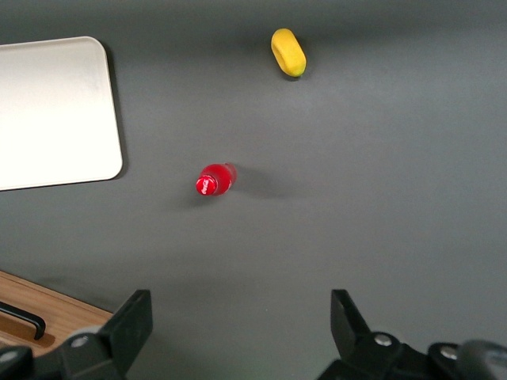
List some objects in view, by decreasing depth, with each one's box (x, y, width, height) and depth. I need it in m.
wooden drawer: [0, 272, 112, 84], 0.592 m
white tray: [0, 36, 122, 154], 0.591 m
yellow mango: [271, 28, 36, 50], 0.526 m
red bottle: [196, 163, 41, 33], 0.464 m

